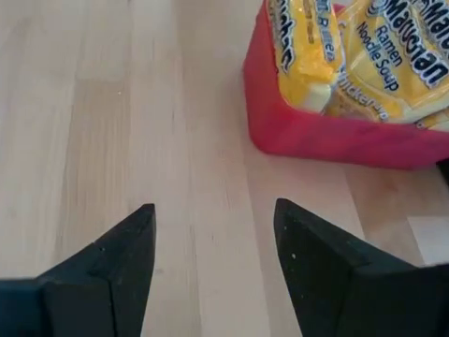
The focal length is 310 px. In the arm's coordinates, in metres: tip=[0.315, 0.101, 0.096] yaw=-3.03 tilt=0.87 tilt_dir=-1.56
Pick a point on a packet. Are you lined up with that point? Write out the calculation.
Packet: at (303, 20)
Spot straight below the gripper: (176, 272)
Offset right in the image ≈ 0.062 m
Offset up in the image ≈ 0.128 m
Image right, in the arm's axes = (cos(yaw), sin(yaw)) = (cos(-3.03), sin(-3.03)) = (-0.994, -0.111)
Image up, in the arm's axes = (-sin(yaw), cos(yaw)) = (0.111, -0.994)
Move = offset right × image right + offset up × image up = 0.062 × (-0.994, -0.111) + 0.128 × (0.111, -0.994) = (-0.047, -0.134) m
New position = tip + move = (0.315, 0.101) + (-0.047, -0.134) = (0.268, -0.033) m
Distance to move = √((-0.047)² + (-0.134)²) = 0.142 m
Lined up (within 0.02 m)? 0.142 ≥ 0.02, so no
